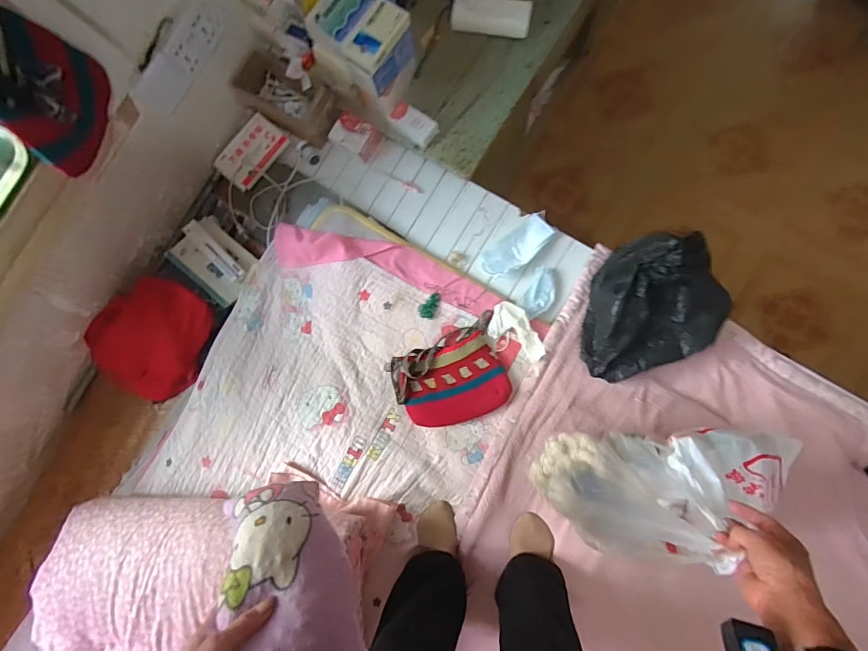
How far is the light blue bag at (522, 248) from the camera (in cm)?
93.0
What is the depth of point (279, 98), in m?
0.915
